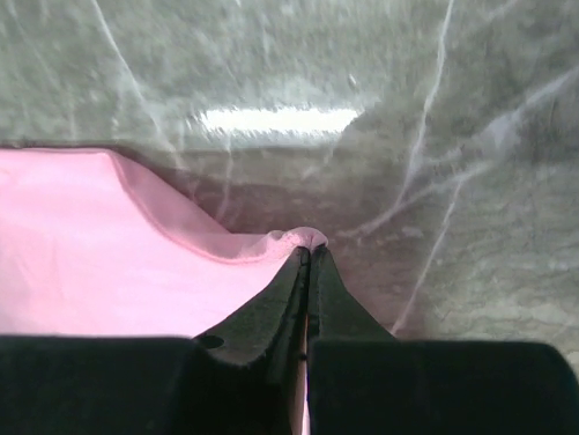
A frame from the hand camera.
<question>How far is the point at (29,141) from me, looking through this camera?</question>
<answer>Roughly 249 millimetres.</answer>
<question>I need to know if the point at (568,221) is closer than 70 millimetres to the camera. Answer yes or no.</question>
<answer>no</answer>
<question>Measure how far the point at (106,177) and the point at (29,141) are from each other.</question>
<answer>approx 53 millimetres</answer>
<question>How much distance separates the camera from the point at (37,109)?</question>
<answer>It's roughly 234 millimetres from the lens.</answer>
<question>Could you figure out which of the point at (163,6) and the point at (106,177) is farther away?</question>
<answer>That would be the point at (106,177).</answer>
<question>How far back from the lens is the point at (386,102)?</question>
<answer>I'd say 162 millimetres.</answer>
